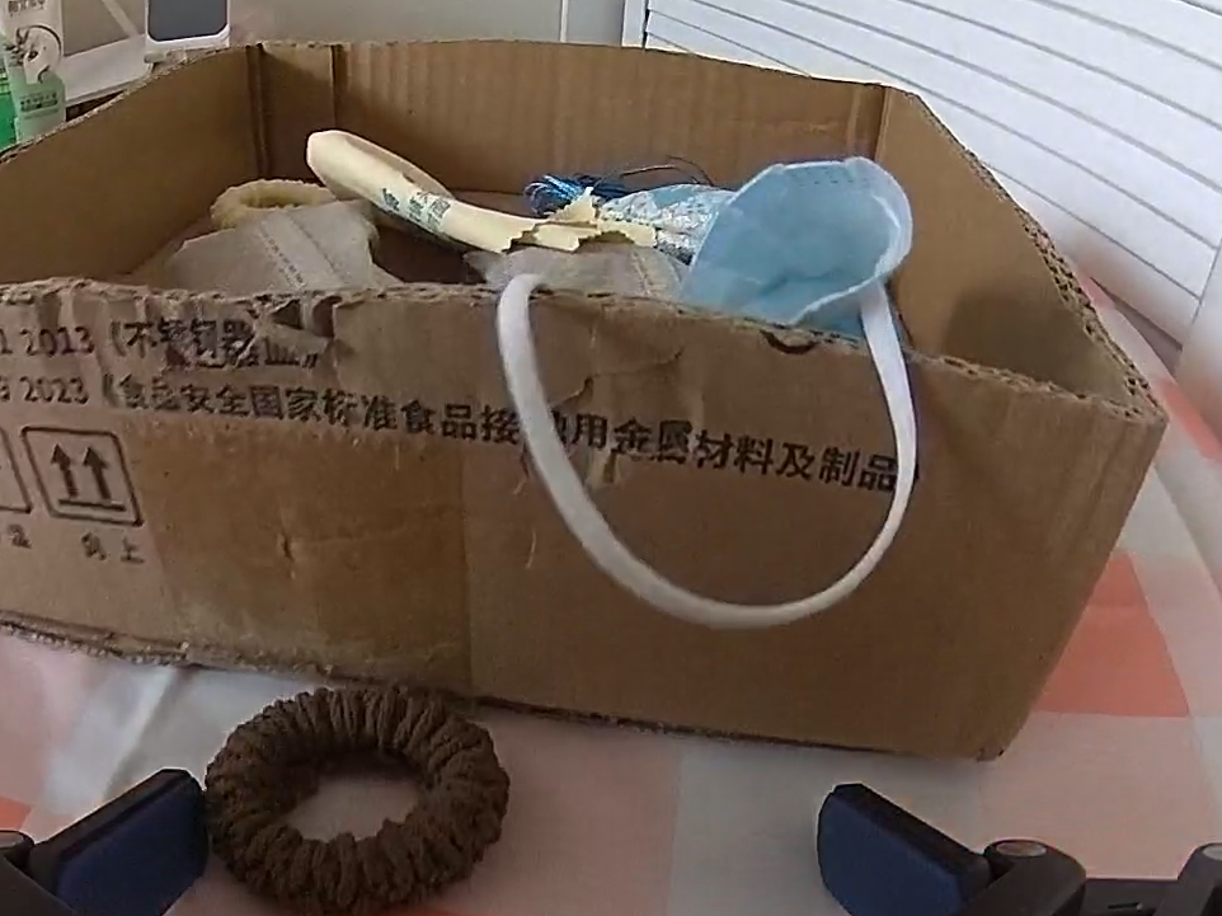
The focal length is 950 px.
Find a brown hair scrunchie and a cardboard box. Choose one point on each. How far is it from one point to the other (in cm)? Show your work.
Brown hair scrunchie: at (268, 766), depth ≈ 15.0 cm
Cardboard box: at (36, 446), depth ≈ 14.5 cm
Difference in the image plane ≈ 6.7 cm
Depth difference = 15.0 − 14.5 = 0.5 cm
Total distance = √(difference in the image plane² + depth difference²) = √(6.7² + 0.5²) = 6.7 cm
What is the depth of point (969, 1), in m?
0.41
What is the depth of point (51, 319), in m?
0.13
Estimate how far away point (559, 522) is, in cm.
13.6
